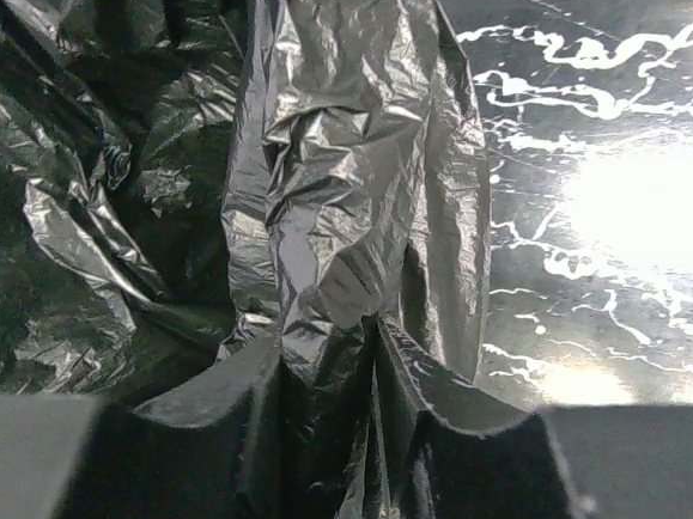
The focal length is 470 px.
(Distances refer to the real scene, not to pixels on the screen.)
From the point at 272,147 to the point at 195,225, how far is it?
9.53 inches

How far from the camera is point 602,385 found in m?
0.380

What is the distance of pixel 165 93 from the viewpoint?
301 millimetres

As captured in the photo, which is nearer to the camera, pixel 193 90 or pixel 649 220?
pixel 193 90

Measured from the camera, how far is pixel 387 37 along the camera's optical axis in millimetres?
142

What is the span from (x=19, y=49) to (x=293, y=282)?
24.1 cm

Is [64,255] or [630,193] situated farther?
[630,193]

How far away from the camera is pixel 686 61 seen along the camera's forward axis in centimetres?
35.1

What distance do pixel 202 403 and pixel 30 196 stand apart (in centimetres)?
27.6

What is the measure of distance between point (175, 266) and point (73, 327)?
7.9cm

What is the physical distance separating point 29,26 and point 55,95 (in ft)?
0.203

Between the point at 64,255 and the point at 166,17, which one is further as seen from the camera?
the point at 64,255

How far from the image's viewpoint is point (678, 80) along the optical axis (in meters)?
0.353

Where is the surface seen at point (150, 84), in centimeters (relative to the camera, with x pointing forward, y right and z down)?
(28.8, -12.2, -10.9)

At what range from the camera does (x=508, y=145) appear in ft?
1.328

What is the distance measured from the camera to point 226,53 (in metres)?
0.268

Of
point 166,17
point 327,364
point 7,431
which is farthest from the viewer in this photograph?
point 166,17

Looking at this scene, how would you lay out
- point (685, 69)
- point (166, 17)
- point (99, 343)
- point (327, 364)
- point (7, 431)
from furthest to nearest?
point (685, 69) → point (99, 343) → point (166, 17) → point (327, 364) → point (7, 431)

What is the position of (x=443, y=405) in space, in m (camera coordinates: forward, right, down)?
(0.084, 0.018, 0.027)

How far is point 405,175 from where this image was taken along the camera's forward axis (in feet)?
0.467

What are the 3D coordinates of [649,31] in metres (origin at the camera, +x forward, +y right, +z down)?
(0.359, 0.233, -0.176)

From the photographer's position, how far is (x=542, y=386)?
0.400 meters

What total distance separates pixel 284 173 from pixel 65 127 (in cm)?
22.2
